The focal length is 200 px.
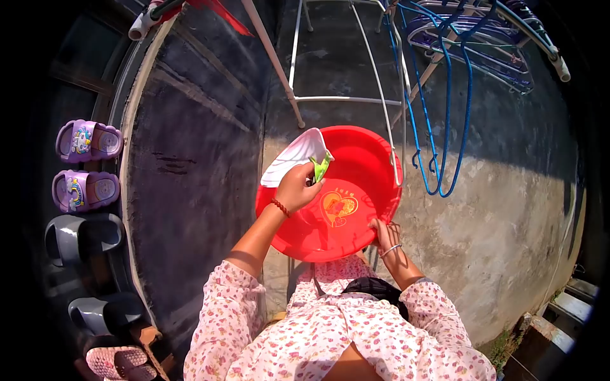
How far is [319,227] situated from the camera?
0.782 metres

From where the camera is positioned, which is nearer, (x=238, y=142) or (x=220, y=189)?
(x=220, y=189)

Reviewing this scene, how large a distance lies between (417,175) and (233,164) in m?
1.244

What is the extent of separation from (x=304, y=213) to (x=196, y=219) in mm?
451

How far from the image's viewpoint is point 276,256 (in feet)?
4.522

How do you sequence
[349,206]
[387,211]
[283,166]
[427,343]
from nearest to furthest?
[427,343]
[387,211]
[283,166]
[349,206]

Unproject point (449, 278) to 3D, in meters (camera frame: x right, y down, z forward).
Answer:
(1.143, 0.774, 1.313)

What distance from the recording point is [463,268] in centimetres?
129.5

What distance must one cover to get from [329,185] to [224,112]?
595mm

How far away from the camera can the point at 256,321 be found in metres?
0.347

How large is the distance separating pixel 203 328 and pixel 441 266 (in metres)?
1.700

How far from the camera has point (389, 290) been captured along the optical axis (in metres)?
0.427

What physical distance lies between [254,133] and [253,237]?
38.88 inches

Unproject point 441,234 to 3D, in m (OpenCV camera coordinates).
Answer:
(0.968, 0.345, 1.307)

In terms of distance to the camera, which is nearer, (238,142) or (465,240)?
(238,142)

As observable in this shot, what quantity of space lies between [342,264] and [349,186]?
32.7 centimetres

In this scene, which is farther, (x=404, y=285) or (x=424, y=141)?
(x=424, y=141)

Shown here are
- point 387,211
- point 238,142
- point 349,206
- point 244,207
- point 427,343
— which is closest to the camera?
point 427,343

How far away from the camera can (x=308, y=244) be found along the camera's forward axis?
0.731 metres

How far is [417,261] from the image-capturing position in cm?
132.4

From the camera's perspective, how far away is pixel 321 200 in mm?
842

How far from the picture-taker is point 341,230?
744 millimetres

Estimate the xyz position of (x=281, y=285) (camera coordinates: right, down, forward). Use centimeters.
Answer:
(-29.8, 76.0, 142.8)
